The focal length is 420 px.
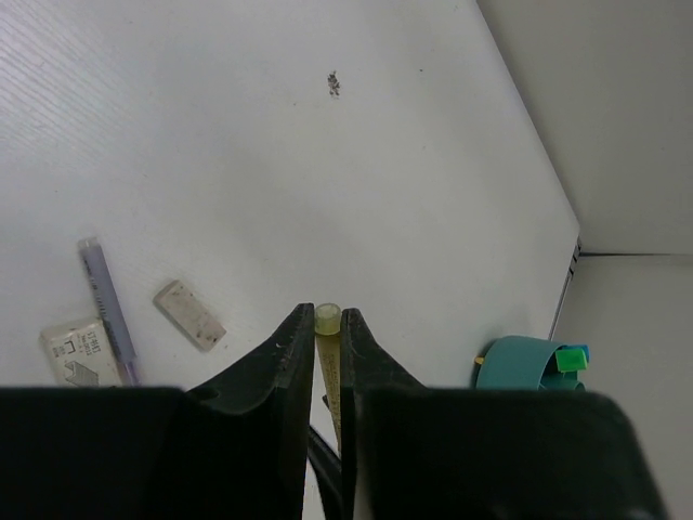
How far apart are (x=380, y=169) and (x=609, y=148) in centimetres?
43.5

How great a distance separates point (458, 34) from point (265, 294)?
1.289 ft

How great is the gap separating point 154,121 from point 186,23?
7.3 centimetres

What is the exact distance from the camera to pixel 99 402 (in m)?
0.03

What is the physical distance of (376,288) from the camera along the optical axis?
0.43m

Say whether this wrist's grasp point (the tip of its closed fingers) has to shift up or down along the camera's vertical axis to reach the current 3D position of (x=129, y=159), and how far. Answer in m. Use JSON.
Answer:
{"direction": "up", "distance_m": 0.085}

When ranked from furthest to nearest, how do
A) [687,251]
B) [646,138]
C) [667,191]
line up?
[687,251] → [667,191] → [646,138]

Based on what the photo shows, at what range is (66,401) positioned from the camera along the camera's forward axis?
34mm

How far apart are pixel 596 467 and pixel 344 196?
37.5 cm

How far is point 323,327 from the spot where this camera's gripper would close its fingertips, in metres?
0.006

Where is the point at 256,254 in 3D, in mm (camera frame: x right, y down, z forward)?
(-68, -10, 336)

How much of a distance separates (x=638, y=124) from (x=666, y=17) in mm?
155

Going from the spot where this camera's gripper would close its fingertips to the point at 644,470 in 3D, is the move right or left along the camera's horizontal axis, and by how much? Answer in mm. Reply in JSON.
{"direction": "right", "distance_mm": 28}

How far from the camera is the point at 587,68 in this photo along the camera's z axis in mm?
544

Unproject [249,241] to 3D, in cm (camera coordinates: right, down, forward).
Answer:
(-7.2, -2.0, 33.0)

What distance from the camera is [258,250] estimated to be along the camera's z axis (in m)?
0.34

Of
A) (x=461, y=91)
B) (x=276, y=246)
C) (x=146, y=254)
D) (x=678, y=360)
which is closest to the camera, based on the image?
(x=146, y=254)

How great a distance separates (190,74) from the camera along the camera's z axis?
28.9 cm

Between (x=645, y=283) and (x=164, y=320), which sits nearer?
(x=164, y=320)

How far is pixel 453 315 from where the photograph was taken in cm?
53.6

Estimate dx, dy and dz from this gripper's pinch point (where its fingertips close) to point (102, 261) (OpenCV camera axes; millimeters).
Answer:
(-142, -20, 108)

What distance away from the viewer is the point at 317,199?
37.4 centimetres

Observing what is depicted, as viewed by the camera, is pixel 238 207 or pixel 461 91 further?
pixel 461 91

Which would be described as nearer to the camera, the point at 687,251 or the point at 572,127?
the point at 572,127

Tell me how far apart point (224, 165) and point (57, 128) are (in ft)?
0.34

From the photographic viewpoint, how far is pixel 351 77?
391 mm

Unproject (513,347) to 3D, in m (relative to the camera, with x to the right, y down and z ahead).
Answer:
(0.230, 0.108, 0.564)
